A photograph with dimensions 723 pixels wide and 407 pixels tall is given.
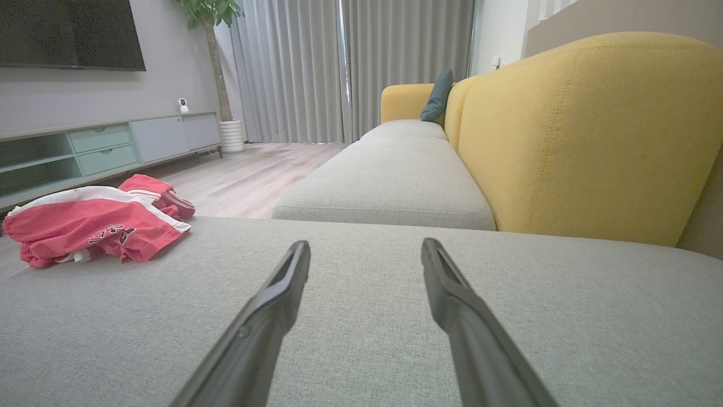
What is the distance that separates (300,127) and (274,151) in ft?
2.303

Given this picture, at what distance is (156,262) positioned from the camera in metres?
0.377

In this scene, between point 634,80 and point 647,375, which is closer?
point 647,375

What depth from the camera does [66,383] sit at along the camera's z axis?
0.712ft

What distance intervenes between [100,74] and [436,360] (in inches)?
124.12

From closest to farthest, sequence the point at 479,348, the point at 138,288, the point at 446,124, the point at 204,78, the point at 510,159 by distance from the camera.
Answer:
1. the point at 479,348
2. the point at 138,288
3. the point at 510,159
4. the point at 446,124
5. the point at 204,78

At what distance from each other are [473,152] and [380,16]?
308.5 cm

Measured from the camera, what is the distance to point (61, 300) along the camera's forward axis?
0.311m

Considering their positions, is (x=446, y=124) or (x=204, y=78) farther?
(x=204, y=78)

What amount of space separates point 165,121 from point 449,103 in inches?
92.50

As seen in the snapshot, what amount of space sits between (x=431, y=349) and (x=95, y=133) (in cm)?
257.2

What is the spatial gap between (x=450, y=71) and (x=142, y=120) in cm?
244.5

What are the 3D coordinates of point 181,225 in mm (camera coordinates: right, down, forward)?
(-291, -2, 445)

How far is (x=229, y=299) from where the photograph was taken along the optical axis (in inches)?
11.71

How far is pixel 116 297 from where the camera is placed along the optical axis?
12.24 inches

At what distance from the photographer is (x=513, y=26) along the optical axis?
65.23 inches

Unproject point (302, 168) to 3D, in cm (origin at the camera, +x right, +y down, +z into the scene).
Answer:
(-54.0, -52.7, 253.0)

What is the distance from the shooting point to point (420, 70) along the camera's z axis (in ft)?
11.061

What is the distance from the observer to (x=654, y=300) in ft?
0.902

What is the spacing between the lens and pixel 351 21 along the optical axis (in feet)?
10.792

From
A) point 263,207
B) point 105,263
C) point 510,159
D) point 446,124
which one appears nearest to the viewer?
point 105,263

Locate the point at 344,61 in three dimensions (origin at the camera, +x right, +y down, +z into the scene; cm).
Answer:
(-22.2, -207.1, 348.7)

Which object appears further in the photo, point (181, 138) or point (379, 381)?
point (181, 138)
